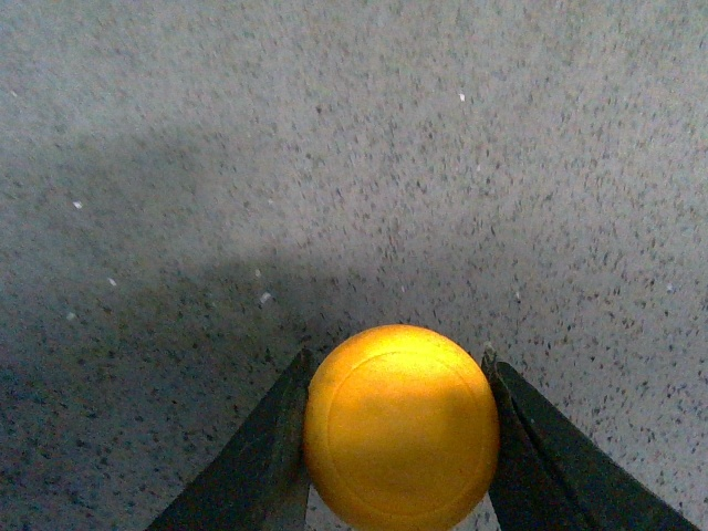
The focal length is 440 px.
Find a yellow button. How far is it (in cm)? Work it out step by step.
Pixel: (402, 423)
Edge pixels: (304, 428), (498, 428)
Apparent size = 498 - 304 = 194 px
Physical size ≈ 3.7 cm
Depth = focal length · physical size / apparent size = 440 · 3.7 / 194 = 8.4 cm
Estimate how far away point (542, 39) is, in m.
0.253
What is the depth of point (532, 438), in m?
0.075
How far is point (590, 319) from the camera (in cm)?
18.2
